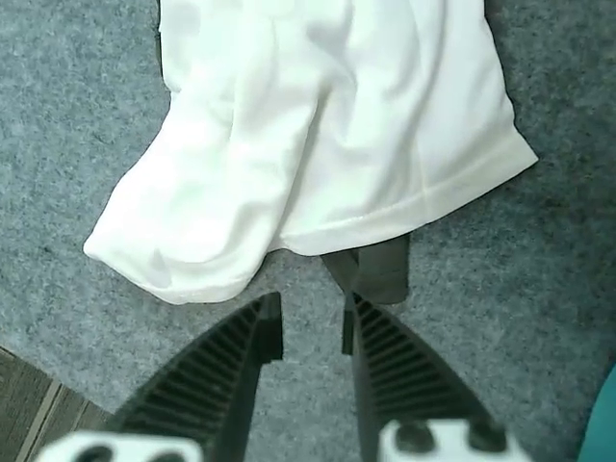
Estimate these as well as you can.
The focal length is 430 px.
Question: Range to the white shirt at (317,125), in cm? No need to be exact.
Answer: 21 centimeters

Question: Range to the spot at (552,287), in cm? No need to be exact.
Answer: 23 centimeters

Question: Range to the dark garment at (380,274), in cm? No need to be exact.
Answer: 24 centimeters

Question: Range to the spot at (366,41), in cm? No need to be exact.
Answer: 20 centimeters

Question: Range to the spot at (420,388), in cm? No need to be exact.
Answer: 9 centimeters

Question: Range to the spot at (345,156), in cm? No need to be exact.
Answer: 21 centimeters

